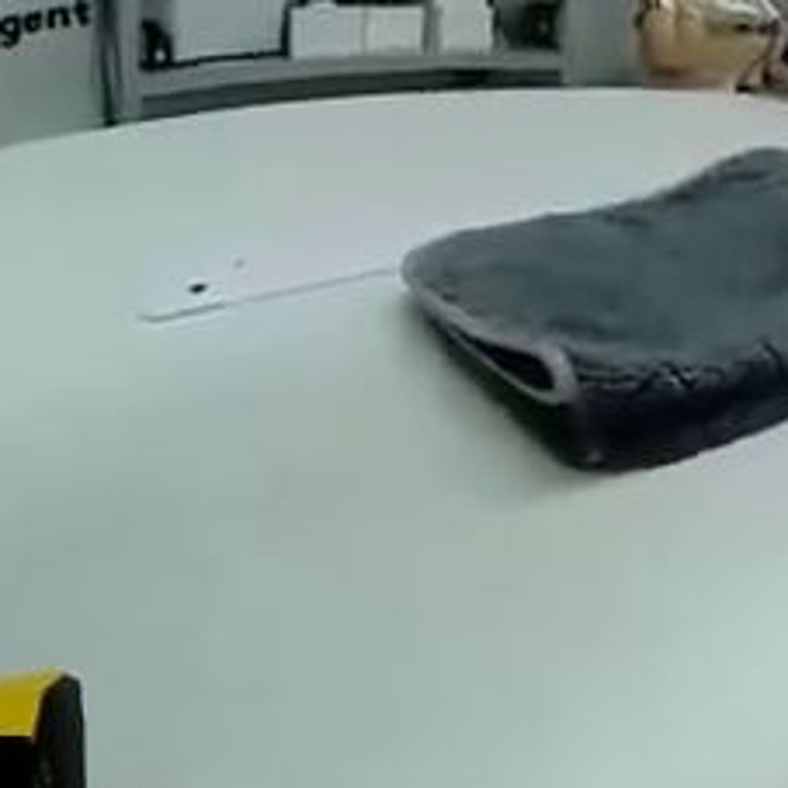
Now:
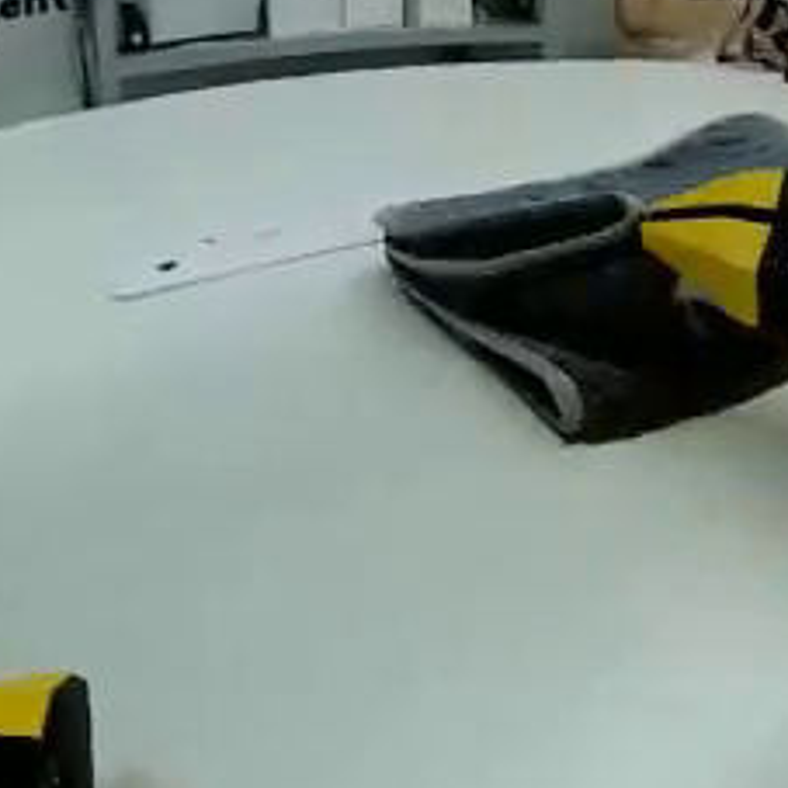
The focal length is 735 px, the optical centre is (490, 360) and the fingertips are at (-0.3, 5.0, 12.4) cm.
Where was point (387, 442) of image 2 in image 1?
[408, 467]
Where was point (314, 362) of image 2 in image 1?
[330, 386]
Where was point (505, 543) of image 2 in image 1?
[522, 566]
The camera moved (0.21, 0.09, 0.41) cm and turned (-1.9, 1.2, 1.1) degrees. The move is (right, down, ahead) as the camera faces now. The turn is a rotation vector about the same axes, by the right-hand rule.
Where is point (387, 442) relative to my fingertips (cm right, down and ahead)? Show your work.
In image 1: (408, 467)
Lens distortion: small
Corrected for the turn = (408, 467) rotated by (1.9, -1.2, -1.1) degrees = (395, 444)
Disparity in x = 395 - 387 = 8 px, too small to triangulate
Depth by eye ≈ 22.7 cm
Right of the camera = (x - centre x) * depth / focal length = (387 - 490) * 22.7 / 735 = -3.2 cm
Down from the camera = (y - centre y) * depth / focal length = (442 - 360) * 22.7 / 735 = 2.5 cm
From the fingertips = (right, down, depth) - fingertips = (-3.2, 2.5, 22.7) - (-0.3, 5.0, 12.4) = (-2.9, -2.5, 10.3) cm
Between the fingers? no
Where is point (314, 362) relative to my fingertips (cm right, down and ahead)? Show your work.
In image 1: (330, 386)
Lens distortion: small
Corrected for the turn = (330, 386) rotated by (1.9, -1.2, -1.1) degrees = (314, 365)
Disparity in y = 365 - 362 = 3 px, too small to triangulate
Depth by eye ≈ 26.8 cm
Right of the camera = (x - centre x) * depth / focal length = (314 - 490) * 26.8 / 735 = -6.4 cm
Down from the camera = (y - centre y) * depth / focal length = (362 - 360) * 26.8 / 735 = 0.1 cm
From the fingertips = (right, down, depth) - fingertips = (-6.4, 0.1, 26.8) - (-0.3, 5.0, 12.4) = (-6.1, -4.9, 14.4) cm
Between the fingers? no
